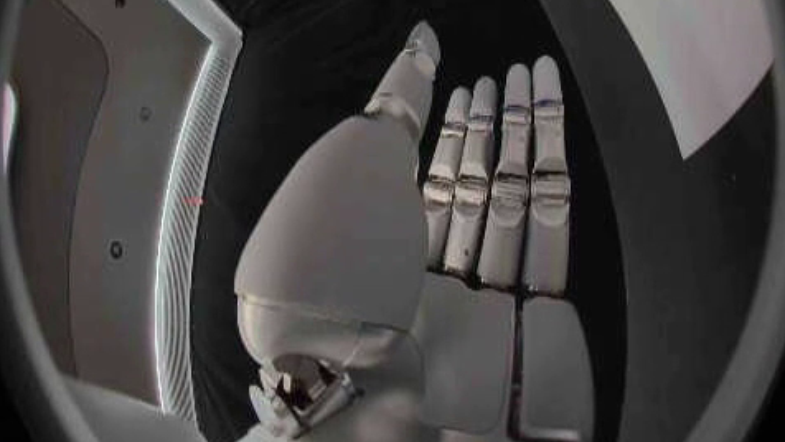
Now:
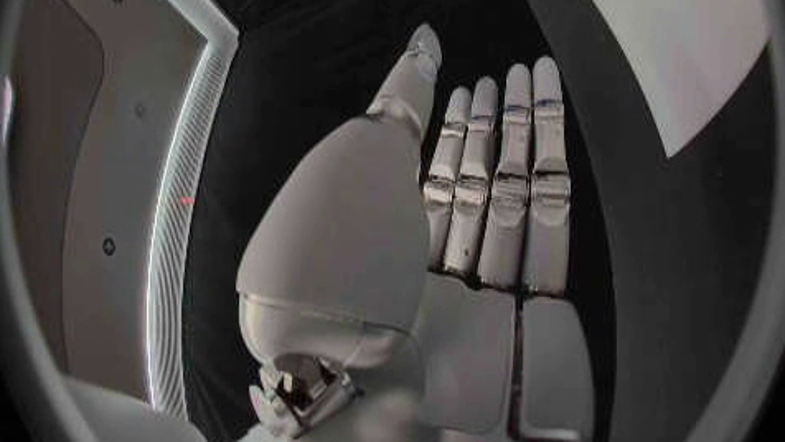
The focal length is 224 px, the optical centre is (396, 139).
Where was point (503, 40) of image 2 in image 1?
[509, 35]
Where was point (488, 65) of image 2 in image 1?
[491, 63]
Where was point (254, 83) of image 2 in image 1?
[258, 83]
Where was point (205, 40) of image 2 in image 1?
[208, 41]
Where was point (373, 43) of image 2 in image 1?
[377, 41]
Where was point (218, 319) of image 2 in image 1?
[224, 320]
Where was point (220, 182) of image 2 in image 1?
[225, 183]
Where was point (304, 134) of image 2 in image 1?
[308, 133]
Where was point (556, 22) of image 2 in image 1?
[566, 17]
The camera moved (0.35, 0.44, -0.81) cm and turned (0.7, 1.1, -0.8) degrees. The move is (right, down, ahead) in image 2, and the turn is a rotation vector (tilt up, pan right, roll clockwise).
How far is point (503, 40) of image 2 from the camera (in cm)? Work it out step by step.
Same point in image 1: (509, 35)
Lens distortion: too large to triangulate
Depth by eye ≈ 62.0 cm
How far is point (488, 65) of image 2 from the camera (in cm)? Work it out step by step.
Same point in image 1: (491, 63)
Lens distortion: too large to triangulate
Depth by eye ≈ 61.7 cm
